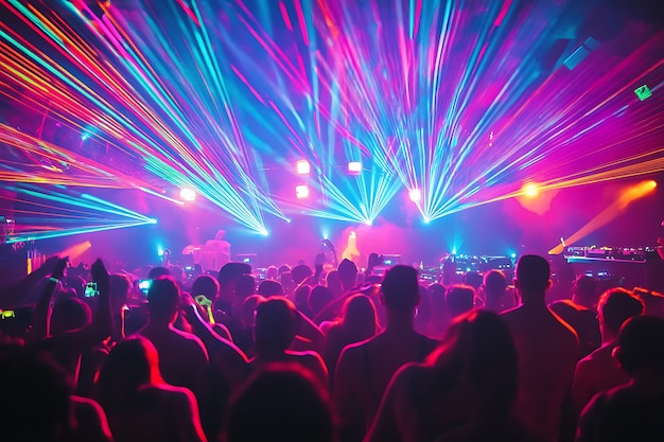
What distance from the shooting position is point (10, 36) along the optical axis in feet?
24.1

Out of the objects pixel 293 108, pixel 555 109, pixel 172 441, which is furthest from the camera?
pixel 293 108

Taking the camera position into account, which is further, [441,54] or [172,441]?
[441,54]

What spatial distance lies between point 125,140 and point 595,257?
11960 mm

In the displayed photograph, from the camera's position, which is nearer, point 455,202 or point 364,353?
point 364,353

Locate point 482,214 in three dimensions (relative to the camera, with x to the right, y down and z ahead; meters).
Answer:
(5.74, -0.24, 19.62)

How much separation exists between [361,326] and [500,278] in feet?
7.26

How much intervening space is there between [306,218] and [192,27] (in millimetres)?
13905

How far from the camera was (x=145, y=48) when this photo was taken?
9586 millimetres

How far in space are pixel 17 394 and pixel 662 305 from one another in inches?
224

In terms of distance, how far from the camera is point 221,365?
3564mm

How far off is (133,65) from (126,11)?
222cm

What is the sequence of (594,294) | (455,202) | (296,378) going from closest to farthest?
(296,378)
(594,294)
(455,202)

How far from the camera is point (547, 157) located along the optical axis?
49.9 ft

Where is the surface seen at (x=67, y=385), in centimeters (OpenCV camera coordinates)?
(-84, 52, 164)

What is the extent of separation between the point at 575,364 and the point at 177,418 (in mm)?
2602

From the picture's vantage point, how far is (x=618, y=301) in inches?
144

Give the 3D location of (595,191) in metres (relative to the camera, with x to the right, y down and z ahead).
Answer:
(8.07, -0.91, 15.72)

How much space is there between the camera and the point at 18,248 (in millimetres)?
11305

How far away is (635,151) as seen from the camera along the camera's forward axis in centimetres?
1237

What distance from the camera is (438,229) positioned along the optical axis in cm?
2098

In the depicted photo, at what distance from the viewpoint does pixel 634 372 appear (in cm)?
241

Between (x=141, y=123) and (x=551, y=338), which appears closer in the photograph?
(x=551, y=338)
